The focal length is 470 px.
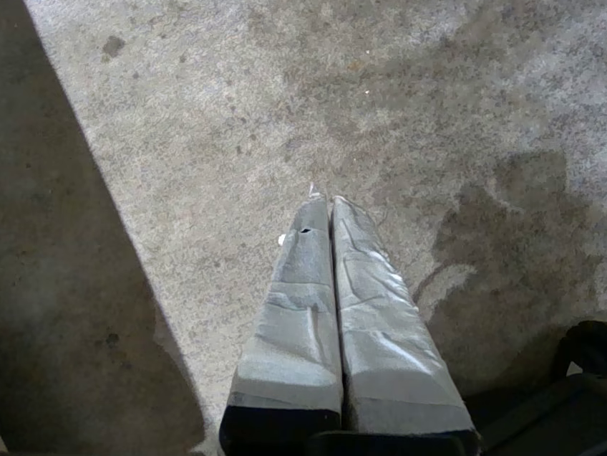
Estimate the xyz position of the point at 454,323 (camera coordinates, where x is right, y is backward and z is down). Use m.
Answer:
(0.173, -0.539, 0.110)

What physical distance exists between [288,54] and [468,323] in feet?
1.178

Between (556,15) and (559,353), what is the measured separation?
36.1cm

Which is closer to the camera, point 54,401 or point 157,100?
point 157,100

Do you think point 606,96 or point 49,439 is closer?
point 606,96

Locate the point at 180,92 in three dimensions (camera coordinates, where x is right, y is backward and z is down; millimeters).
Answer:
(-132, -494, -144)

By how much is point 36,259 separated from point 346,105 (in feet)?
1.281

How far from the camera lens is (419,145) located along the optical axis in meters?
0.506

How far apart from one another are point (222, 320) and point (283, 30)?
1.063 ft

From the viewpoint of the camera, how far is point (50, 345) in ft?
1.764

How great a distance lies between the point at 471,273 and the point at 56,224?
472 millimetres

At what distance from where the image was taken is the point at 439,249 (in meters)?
0.525

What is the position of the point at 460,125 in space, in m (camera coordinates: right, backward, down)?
(0.166, -0.503, -0.109)

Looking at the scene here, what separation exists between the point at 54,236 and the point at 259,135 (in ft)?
0.856

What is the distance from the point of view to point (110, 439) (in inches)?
21.98

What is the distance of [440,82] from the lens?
495mm

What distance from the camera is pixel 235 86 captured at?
19.45 inches

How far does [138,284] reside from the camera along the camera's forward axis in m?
0.527

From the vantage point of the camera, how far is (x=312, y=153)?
506 mm

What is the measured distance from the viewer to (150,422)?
555 mm

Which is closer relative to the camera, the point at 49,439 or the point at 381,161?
the point at 381,161
